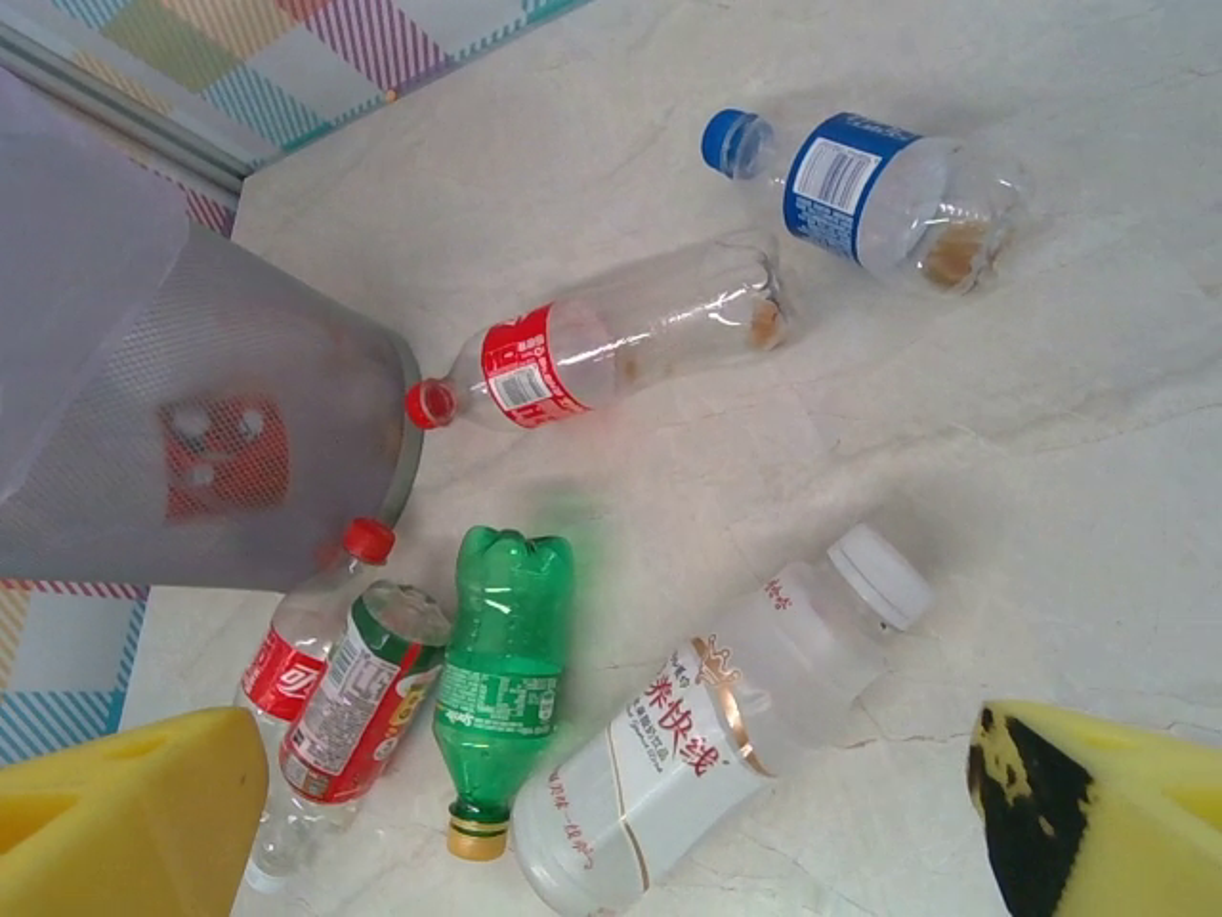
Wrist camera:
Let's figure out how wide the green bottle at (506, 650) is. 5.5 cm
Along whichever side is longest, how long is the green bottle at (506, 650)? 15.8 cm
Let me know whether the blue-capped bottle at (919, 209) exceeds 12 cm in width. no
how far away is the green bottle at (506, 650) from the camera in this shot 36.2 cm
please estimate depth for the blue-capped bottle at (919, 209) 29.5 cm
